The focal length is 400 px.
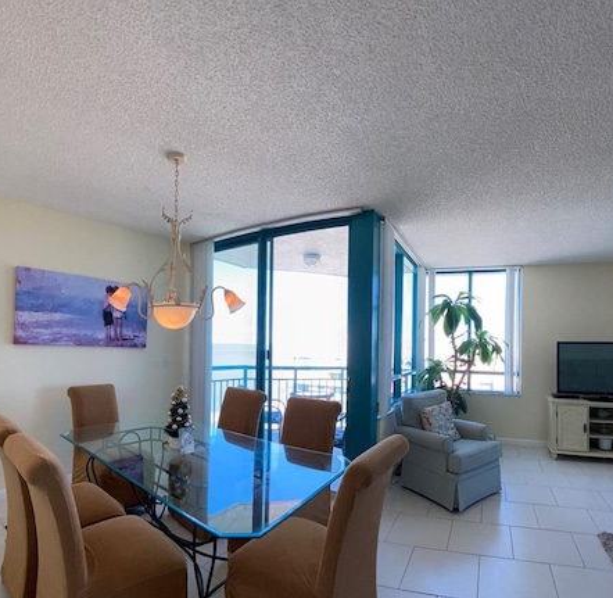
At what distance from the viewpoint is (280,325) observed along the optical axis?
404cm

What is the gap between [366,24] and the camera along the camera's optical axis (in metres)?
1.53

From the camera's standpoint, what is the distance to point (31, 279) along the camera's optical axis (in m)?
3.30

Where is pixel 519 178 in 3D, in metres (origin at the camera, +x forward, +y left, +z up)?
(2.79, -1.40, 0.77)

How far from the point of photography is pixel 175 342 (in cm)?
444

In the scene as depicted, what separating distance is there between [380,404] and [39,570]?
2.68 metres

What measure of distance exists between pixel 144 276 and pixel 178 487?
114 inches

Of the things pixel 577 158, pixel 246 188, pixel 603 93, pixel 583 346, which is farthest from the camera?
pixel 583 346

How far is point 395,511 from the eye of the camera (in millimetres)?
3051

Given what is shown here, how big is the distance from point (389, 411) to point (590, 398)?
112 inches

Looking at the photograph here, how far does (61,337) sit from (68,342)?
0.07m

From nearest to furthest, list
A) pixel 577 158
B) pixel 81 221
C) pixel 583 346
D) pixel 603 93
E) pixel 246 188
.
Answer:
pixel 603 93, pixel 577 158, pixel 246 188, pixel 81 221, pixel 583 346

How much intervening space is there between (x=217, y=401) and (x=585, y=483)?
393cm

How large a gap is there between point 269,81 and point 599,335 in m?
5.37

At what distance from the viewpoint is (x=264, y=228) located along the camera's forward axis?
13.1 ft

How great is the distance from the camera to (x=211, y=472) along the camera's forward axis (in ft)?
6.51

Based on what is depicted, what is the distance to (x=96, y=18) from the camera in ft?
4.90

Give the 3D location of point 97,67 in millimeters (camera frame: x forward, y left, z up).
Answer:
(1741, 873, 945)

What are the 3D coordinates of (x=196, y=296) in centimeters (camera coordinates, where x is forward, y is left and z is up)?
(470, 132, 0)

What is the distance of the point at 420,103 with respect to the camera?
198 cm

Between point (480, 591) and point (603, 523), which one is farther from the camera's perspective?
point (603, 523)

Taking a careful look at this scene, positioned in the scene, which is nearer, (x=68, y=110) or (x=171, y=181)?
(x=68, y=110)

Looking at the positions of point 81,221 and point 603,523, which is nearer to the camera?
point 603,523
